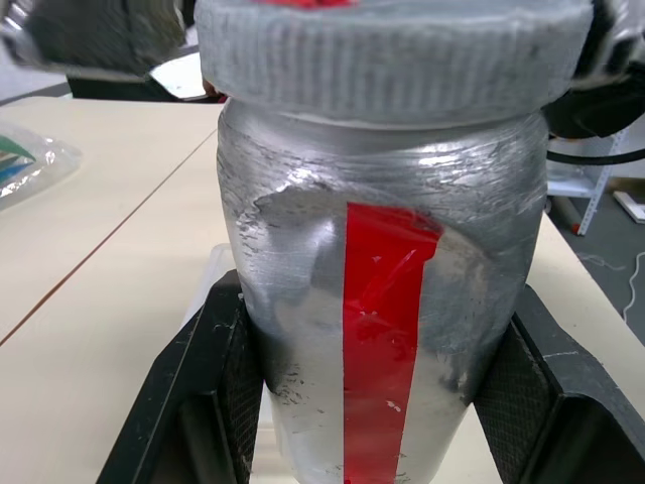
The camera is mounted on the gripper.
- At what distance from the camera does point (277,354) appear? Measure in cm. No need to be exact.
- 7 cm
- what depth is the jar at (379,334) at
Measure in cm. No need to be exact.
- 6 cm
- Find the distance between point (495,444) and the camera. Measure in cm. No need to be exact.
- 7 cm
- Point (32,292) and point (512,363): which one is nearer to the camera?
- point (512,363)
- Is point (48,297) set back farther from the camera than point (108,248)? (Y/N)
- N
- Compute the depth of point (445,318) in camera coordinates. Measure in cm. No need to be exact.
- 6 cm
